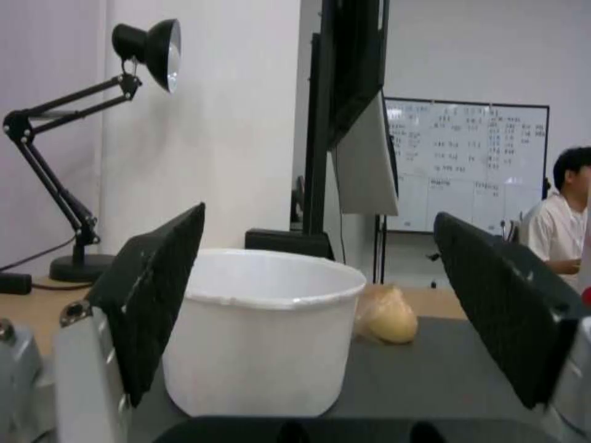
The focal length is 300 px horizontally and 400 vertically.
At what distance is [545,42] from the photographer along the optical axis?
287.6 cm

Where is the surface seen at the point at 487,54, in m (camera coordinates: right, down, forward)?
(1.867, -1.212, 2.879)

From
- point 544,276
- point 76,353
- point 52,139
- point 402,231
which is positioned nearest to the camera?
point 76,353

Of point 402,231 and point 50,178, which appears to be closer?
point 50,178

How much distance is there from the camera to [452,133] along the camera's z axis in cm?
284.5

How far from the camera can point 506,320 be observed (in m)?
0.091

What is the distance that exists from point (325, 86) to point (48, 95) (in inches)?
30.97

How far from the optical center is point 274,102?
2.776 feet

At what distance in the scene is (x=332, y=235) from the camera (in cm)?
298.1

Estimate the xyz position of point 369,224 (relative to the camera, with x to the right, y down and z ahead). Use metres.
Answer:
(0.740, 0.025, 2.985)

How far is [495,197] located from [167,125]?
10.168 ft

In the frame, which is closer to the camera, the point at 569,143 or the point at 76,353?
the point at 76,353

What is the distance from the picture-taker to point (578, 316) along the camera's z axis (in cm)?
7.4

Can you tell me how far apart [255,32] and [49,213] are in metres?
0.677

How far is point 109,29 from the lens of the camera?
32.63 inches

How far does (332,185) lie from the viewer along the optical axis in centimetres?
296.2

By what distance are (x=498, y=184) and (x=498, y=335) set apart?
3.390 meters

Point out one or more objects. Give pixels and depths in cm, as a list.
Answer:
- white round bowl (261, 329): 23.2 cm
